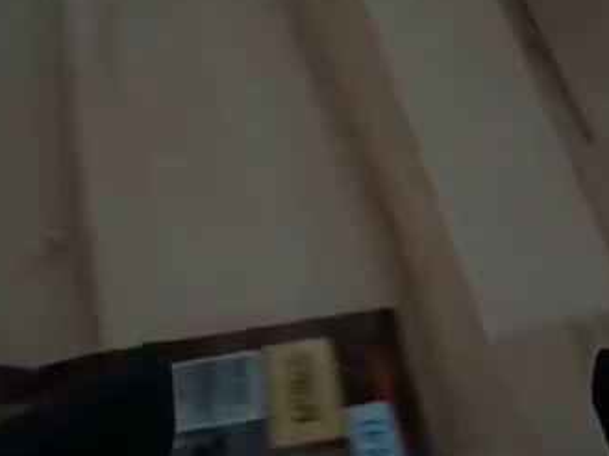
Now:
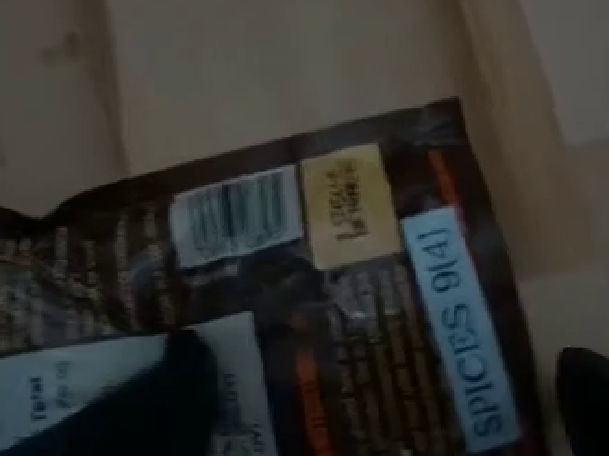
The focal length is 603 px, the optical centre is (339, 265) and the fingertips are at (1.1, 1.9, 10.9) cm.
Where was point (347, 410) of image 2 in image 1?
out of view
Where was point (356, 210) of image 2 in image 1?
[308, 397]
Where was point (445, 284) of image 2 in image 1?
out of view
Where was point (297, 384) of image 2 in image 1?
out of view
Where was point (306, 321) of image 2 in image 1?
out of view
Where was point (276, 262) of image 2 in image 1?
[241, 436]
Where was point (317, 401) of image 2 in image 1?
out of view
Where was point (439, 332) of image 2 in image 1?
out of view
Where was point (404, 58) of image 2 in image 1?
[346, 259]
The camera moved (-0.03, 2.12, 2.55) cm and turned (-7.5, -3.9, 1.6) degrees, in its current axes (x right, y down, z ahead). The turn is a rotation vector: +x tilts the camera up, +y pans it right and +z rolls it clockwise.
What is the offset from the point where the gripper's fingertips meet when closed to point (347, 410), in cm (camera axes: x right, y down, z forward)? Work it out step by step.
Match in image 1: out of view, so can't triangulate
Depth by eye ≈ 10.0 cm
Right of the camera = (x - centre x) · depth / focal length = (347 - 339) · 10.0 / 603 = 0.1 cm
Down from the camera = (y - centre y) · depth / focal length = (410 - 265) · 10.0 / 603 = 2.4 cm
From the fingertips = (right, down, depth) - fingertips = (0.1, 2.4, 10.0) - (1.1, 1.9, 10.9) = (-1.0, 0.5, -0.9) cm
If I closed now, would that point be between the fingertips? yes
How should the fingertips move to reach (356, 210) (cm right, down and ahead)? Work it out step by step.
Match in image 1: (308, 397)
Lens distortion: small
Corrected for the turn = (308, 397) rotated by (7.5, 3.9, -1.6) degrees = (352, 316)
Disparity in y = 316 - 210 = 106 px
Pixels from centre = 316 - 265 = 51 px
Depth = (focal length · move down - pixels from centre · move ahead) / disparity = (603 · 2.12 - 51 · 2.55) / 106 = (1278.36 - 130.05) / 106 = 1148.31 / 106 = 10.8 cm
Right of the camera = (x - centre x) · depth / focal length = (356 - 339) · 10.8 / 603 = 0.3 cm
Down from the camera = (y - centre y) · depth / focal length = (210 - 265) · 10.8 / 603 = -1.0 cm
From the fingertips = (right, down, depth) - fingertips = (0.3, -1.0, 10.8) - (1.1, 1.9, 10.9) = (-0.8, -2.9, -0.1) cm
If I closed now, would that point be between the fingertips? no
